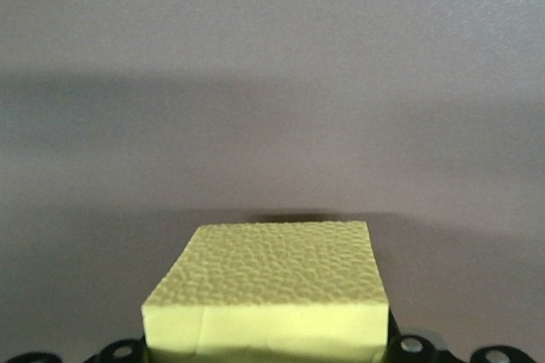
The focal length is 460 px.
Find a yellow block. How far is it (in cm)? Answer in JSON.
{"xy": [267, 317], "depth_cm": 10.4}
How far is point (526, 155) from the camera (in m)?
0.182
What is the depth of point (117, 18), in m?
0.183
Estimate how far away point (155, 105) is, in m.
0.189
